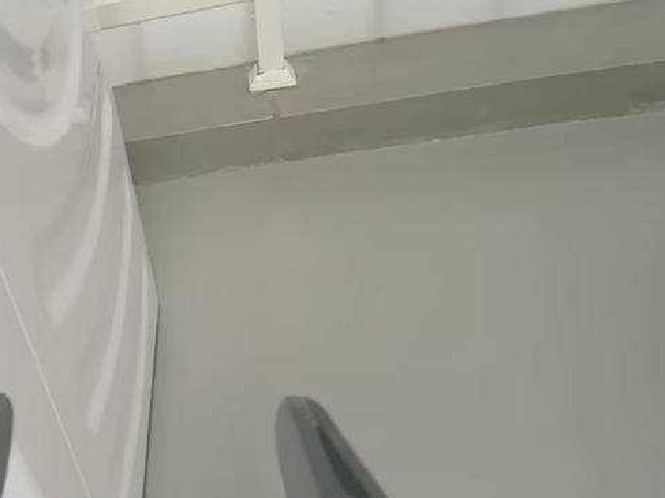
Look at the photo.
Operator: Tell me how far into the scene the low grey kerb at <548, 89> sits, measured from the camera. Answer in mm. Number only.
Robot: 979
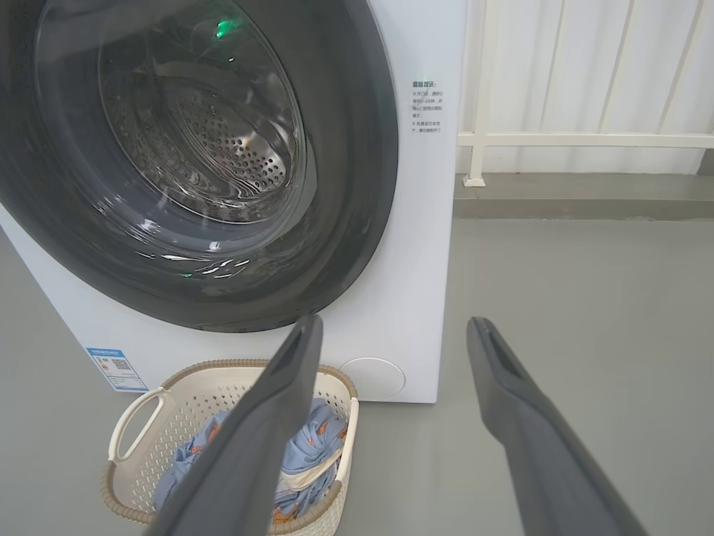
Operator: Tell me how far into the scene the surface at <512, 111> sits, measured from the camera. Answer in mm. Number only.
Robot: 1082
